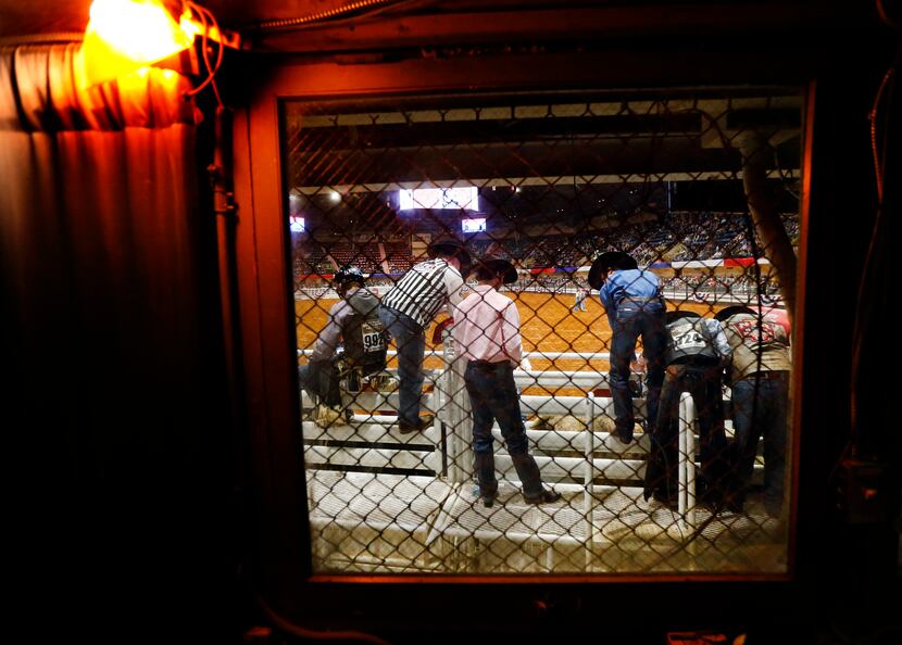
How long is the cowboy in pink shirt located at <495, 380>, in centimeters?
roughly 174 centimetres
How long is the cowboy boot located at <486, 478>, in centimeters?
roughly 39 centimetres
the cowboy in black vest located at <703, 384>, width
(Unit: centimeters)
roughly 46 centimetres
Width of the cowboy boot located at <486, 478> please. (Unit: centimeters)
roughly 12 centimetres
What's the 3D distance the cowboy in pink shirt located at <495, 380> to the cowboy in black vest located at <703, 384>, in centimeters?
roughly 151 centimetres
